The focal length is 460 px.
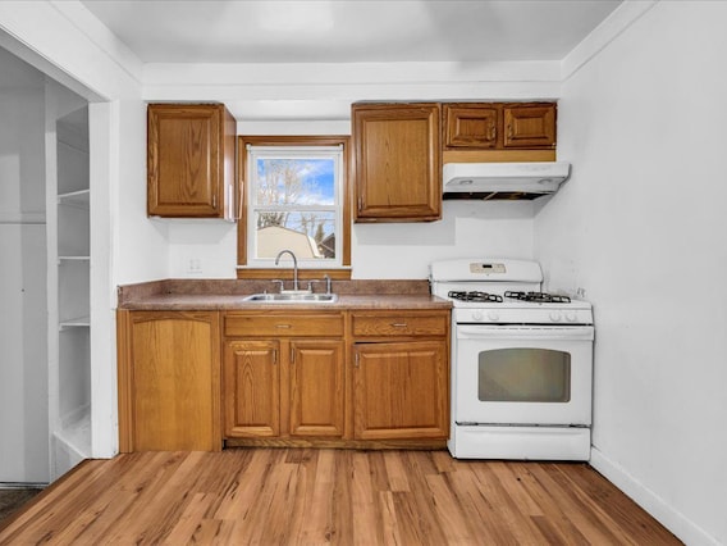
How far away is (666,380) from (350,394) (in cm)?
159

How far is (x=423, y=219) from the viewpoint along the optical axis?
10.4ft

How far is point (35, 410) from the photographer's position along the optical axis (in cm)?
306

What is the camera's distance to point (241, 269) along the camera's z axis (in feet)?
11.2

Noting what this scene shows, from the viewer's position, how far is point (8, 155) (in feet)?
10.0

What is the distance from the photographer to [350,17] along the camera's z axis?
2433mm

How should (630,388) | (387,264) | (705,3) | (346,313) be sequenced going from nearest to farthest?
(705,3) → (630,388) → (346,313) → (387,264)

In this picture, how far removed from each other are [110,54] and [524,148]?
2.61 metres

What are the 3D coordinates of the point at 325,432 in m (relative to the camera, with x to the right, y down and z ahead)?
(-0.23, 0.97, 2.77)

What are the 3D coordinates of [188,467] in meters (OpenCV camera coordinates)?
(-0.98, 1.08, 2.53)

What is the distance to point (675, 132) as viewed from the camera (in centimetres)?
203

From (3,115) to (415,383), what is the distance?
3.29 meters

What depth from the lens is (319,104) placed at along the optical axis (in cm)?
309

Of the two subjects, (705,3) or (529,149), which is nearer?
(705,3)

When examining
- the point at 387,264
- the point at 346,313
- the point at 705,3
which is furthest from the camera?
the point at 387,264

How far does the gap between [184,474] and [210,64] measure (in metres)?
2.52

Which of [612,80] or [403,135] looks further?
[403,135]

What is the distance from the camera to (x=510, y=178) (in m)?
2.93

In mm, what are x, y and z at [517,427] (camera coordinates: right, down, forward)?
(889, 892, 2692)

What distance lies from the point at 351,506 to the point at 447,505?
46 cm

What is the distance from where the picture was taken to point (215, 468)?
2.53 metres

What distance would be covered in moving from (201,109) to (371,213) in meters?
1.32
